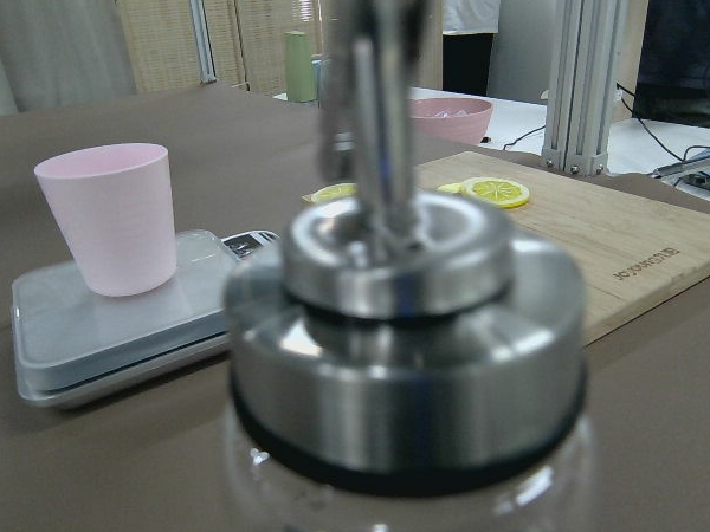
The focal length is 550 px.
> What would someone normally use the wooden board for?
Cutting and preparing food
> The cup near (107, 215) is further than the point at (311, 407) by how much?
I'd say 11.5cm.
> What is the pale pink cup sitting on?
The pale pink cup is sitting on a flat grey scale-like device with a clear cover.
> Is the point at (702, 517) more remote from the camera than the point at (580, 452)? Return a boolean.
False
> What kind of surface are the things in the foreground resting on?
A brown tabletop
